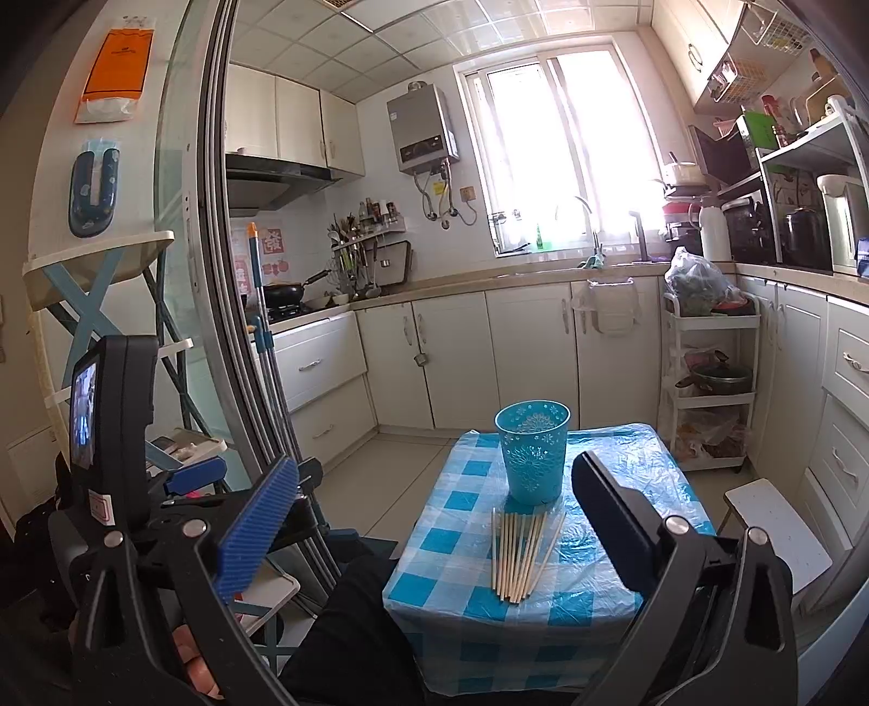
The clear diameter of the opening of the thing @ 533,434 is 12.4 cm.
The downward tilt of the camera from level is 12 deg.
